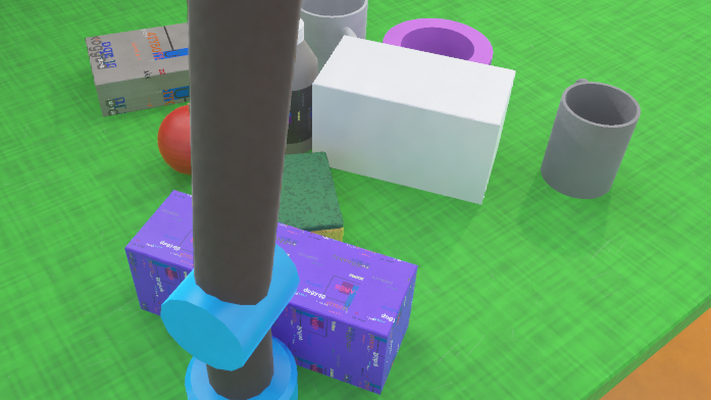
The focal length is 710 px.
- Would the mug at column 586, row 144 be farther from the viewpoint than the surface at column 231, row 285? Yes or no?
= yes
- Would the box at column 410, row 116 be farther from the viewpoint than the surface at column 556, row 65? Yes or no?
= no
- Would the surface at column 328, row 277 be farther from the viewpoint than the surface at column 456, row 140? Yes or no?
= no
